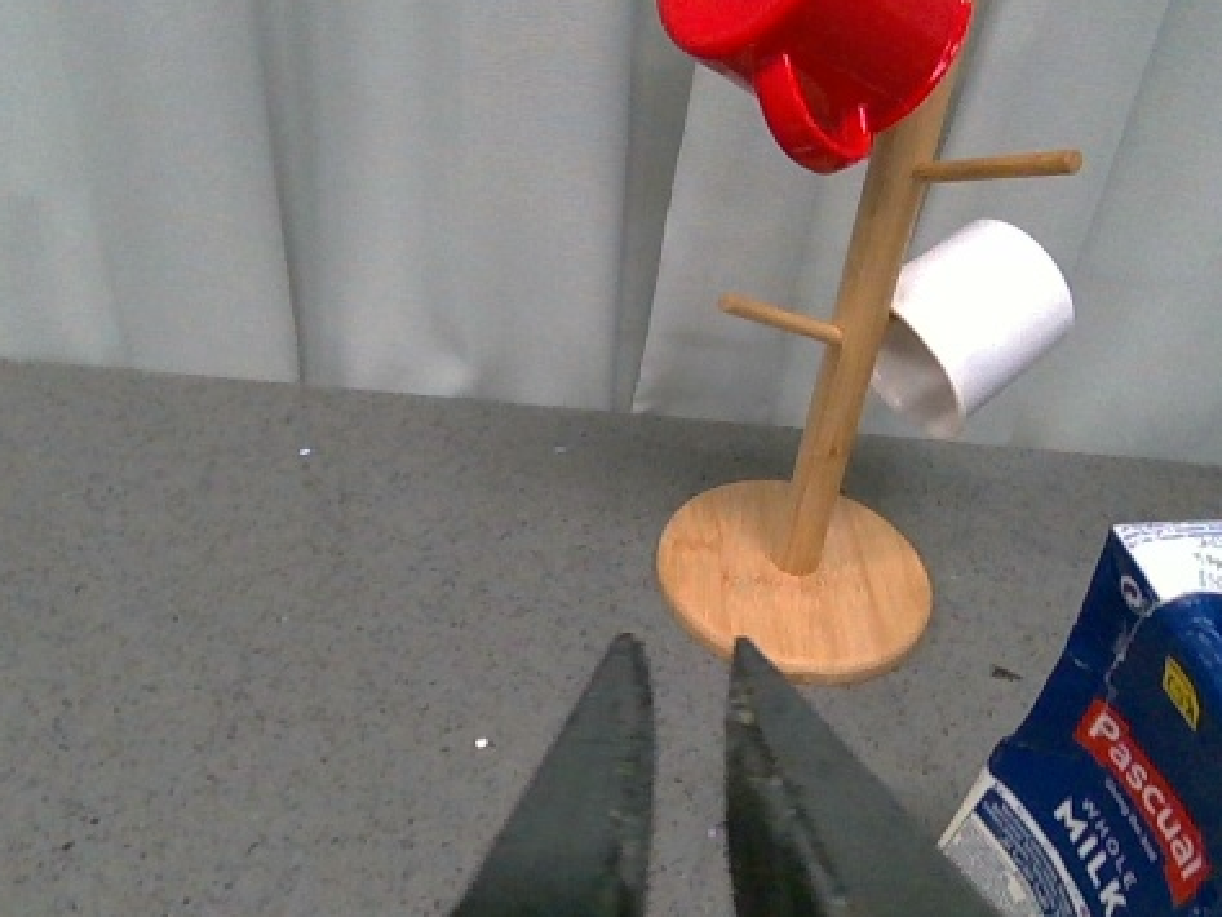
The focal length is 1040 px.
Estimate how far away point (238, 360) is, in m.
0.605
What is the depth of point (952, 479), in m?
0.581
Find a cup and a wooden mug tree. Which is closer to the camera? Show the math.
Cup: at (983, 300), depth ≈ 40.7 cm
Wooden mug tree: at (789, 564), depth ≈ 48.7 cm
Comparison: 40.7 < 48.7
Closer to the camera: cup
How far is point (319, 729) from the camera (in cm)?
41.1
